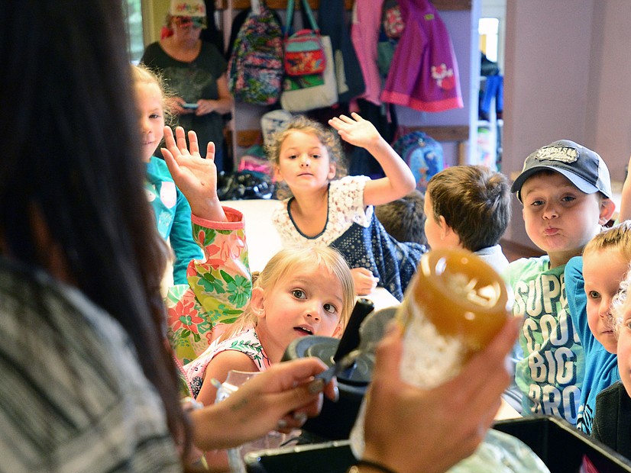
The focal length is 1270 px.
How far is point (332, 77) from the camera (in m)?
4.244
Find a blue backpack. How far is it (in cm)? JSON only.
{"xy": [420, 156], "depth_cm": 428.6}
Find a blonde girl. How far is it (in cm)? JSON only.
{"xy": [160, 174], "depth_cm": 248.0}
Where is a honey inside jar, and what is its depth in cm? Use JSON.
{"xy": [461, 295], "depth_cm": 108.5}
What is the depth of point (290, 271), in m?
1.873
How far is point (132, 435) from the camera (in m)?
0.991
